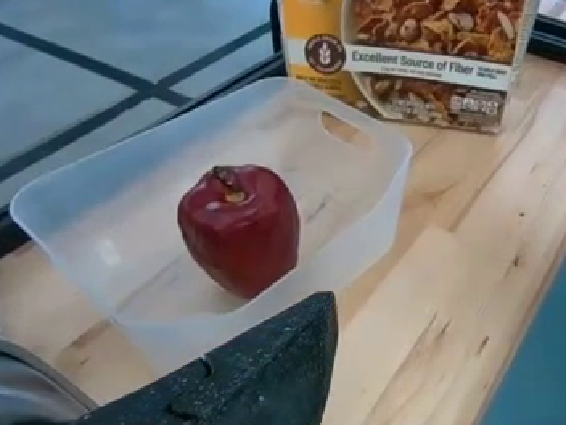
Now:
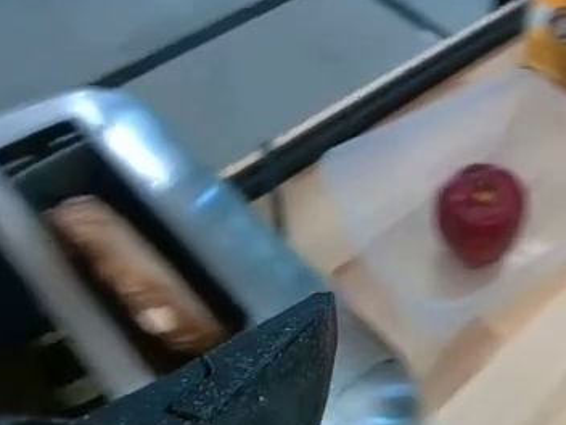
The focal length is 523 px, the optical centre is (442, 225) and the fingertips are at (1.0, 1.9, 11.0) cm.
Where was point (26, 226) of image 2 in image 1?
out of view
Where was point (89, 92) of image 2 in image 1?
out of view
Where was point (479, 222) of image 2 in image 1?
[233, 226]
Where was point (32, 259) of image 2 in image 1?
out of view
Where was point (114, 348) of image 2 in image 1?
out of view
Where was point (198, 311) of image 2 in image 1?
out of view
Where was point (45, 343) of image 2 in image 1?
out of view
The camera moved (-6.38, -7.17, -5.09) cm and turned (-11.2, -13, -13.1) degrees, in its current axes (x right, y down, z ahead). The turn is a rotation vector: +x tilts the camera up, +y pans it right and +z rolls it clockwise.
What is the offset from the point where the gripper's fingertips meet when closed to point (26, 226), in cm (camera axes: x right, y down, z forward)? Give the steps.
Match in image 1: out of view, so can't triangulate
Estimated depth ≈ 19.6 cm
Right of the camera ≈ -15.8 cm
Down from the camera ≈ 0.0 cm
Offset = (right, down, depth) - fingertips = (-15.8, 0.0, 19.6) - (1.0, 1.9, 11.0) = (-16.8, -1.9, 8.6) cm
Between the fingers? no
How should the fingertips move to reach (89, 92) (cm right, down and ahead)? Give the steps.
Match in image 1: out of view, so can't triangulate
Estimated depth ≈ 24.0 cm
Right of the camera ≈ -16.4 cm
Down from the camera ≈ -6.2 cm
Offset = (right, down, depth) - fingertips = (-16.4, -6.2, 24.0) - (1.0, 1.9, 11.0) = (-17.4, -8.1, 13.0) cm
Between the fingers? no
